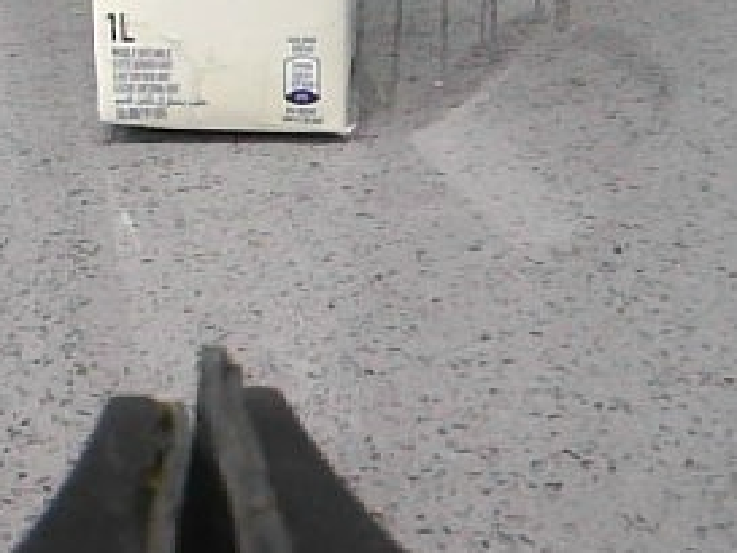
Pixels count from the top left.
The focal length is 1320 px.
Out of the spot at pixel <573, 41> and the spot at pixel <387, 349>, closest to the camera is the spot at pixel <387, 349>.
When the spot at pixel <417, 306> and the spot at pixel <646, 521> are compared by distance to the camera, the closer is the spot at pixel <646, 521>.
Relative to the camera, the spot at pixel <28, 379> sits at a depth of 27.7 cm.
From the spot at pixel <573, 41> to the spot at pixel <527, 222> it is 13.8 cm.
